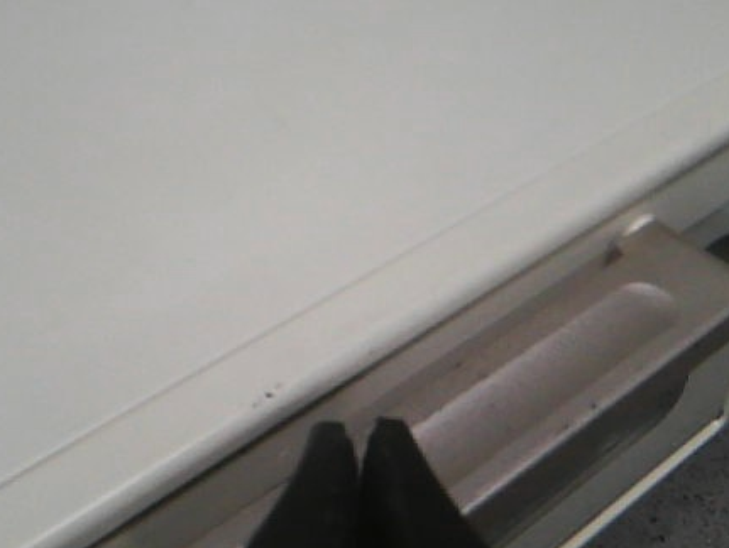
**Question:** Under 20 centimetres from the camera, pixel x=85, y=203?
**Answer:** yes

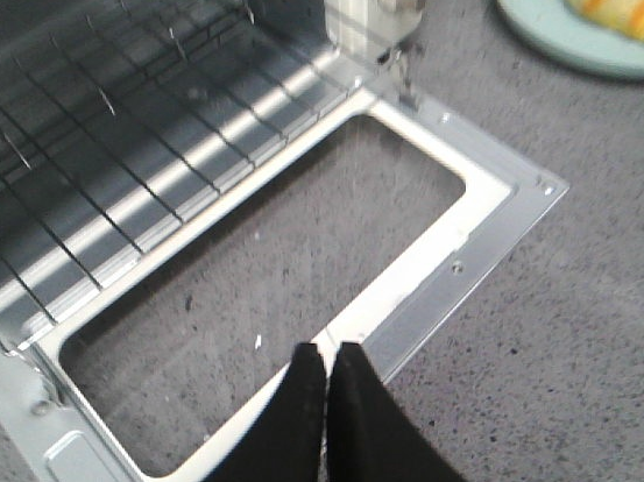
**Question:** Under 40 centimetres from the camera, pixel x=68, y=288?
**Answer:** yes

